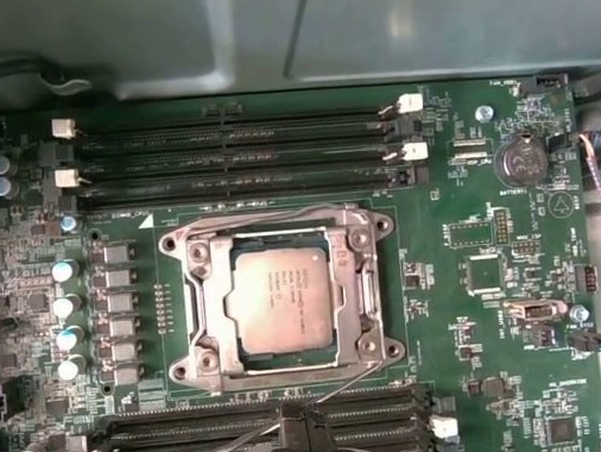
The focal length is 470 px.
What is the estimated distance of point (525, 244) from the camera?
0.724 feet

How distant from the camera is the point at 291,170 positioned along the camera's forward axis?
0.206 m

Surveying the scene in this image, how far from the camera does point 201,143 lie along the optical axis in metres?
0.203

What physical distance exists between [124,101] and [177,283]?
8.4 cm

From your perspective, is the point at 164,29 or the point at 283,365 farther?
the point at 283,365

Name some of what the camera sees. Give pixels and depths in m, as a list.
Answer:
- cpu (286,296): 0.199 m

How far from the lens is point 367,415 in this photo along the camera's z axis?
20.5 centimetres

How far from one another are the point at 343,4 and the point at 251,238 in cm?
10.1

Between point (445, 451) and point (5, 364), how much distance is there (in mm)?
189

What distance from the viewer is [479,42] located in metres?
0.183

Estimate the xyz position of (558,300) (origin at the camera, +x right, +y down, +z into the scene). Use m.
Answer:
(0.118, 0.034, 0.221)

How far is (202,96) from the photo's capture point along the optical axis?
0.679ft

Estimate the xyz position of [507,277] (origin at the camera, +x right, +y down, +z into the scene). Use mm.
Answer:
(94, 24, 219)

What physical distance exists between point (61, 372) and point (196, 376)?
0.183 feet

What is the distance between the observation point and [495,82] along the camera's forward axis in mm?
222

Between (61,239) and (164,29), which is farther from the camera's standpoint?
(61,239)

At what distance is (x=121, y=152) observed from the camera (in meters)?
0.198

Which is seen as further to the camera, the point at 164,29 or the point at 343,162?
the point at 343,162
